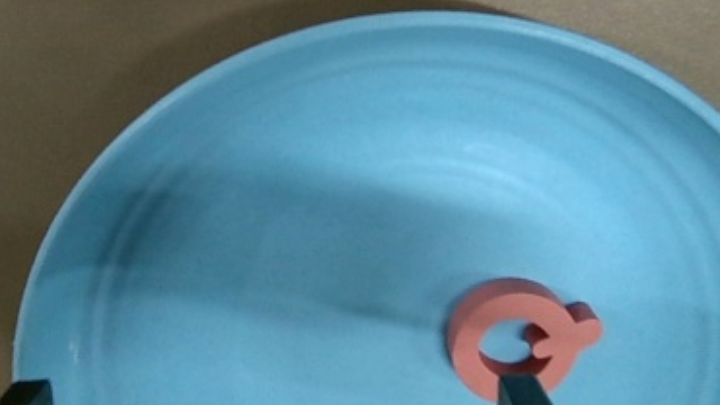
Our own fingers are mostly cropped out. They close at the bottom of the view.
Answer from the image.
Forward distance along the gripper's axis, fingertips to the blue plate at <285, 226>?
about 3 cm
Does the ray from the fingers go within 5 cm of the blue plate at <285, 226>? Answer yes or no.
yes
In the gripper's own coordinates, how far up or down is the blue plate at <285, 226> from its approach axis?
up 3 cm
